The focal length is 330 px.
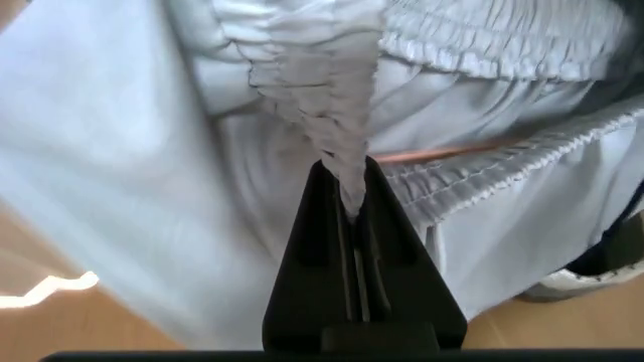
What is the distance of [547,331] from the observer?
84.9 centimetres

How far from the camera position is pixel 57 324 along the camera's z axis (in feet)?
3.900

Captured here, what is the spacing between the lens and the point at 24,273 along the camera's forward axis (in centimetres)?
105.5
